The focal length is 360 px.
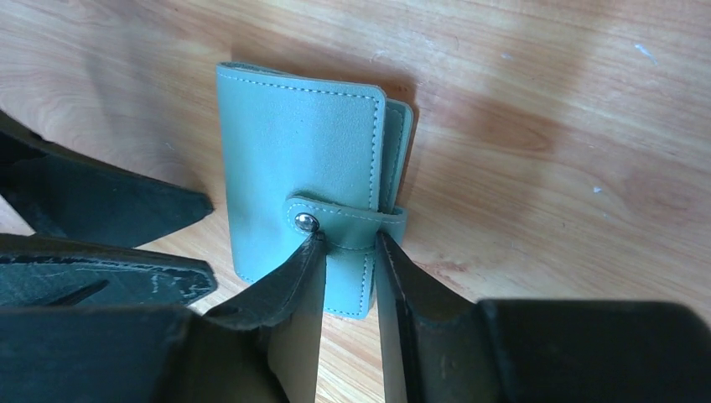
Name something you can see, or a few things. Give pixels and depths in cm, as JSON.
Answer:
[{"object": "metal snap", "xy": [306, 222], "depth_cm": 14.4}, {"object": "card holder", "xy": [293, 143], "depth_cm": 13.3}]

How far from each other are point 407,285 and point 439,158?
0.188ft

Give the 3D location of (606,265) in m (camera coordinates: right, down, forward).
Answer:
(0.085, 0.022, 0.119)

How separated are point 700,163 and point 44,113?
0.329 metres

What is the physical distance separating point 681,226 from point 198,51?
18.7 cm

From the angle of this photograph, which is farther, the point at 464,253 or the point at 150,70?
the point at 150,70

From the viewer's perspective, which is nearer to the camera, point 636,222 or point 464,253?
point 636,222

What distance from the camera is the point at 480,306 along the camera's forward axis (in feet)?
0.117

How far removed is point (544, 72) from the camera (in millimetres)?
105

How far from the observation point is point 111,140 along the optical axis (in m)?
0.213

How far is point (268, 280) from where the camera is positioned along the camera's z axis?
3.70 inches

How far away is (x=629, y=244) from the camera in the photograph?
0.114m

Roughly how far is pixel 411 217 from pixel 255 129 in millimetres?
70

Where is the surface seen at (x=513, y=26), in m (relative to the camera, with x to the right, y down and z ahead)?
(0.047, -0.050, 0.103)

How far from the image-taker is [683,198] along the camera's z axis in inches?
4.04

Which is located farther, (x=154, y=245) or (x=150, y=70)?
(x=154, y=245)

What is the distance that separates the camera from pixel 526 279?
13.4 cm

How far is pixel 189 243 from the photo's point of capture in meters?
0.221
